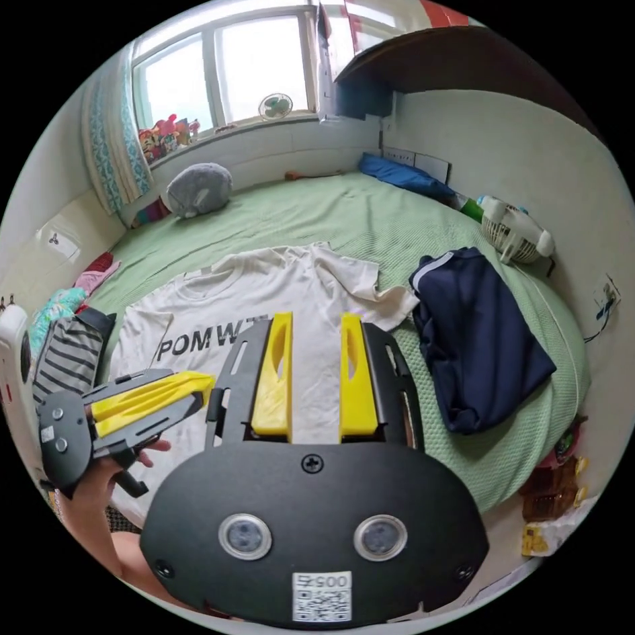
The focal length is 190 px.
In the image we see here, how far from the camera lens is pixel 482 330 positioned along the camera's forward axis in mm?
246

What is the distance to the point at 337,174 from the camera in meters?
1.235

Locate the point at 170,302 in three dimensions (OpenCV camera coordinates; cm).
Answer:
(-41.3, -4.5, 43.3)

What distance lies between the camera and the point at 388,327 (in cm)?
30.6

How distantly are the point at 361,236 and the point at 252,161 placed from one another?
4.563ft

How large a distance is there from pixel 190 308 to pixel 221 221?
670 millimetres

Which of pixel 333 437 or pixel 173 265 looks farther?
pixel 173 265

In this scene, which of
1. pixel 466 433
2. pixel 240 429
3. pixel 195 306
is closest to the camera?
pixel 240 429

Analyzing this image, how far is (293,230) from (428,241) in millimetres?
430

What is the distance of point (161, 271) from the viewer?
0.573 m

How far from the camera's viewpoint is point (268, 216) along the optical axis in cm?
75.5

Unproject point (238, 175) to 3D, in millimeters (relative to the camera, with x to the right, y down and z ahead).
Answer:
(-664, -1184, 1233)

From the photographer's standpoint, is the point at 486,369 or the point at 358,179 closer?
the point at 486,369

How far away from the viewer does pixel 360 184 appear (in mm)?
960

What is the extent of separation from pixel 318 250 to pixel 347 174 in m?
1.261

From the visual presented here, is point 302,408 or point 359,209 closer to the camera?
point 302,408

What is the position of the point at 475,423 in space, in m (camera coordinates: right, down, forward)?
(0.191, 0.127, 0.155)

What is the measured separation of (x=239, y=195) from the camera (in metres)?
1.160

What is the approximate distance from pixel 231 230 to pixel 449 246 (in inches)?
32.77

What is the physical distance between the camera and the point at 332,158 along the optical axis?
124.8cm

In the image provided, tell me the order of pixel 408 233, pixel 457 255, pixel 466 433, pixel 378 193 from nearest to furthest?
pixel 466 433 → pixel 457 255 → pixel 408 233 → pixel 378 193

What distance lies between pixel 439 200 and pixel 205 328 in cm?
125.4

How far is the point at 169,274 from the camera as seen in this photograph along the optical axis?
0.541 metres
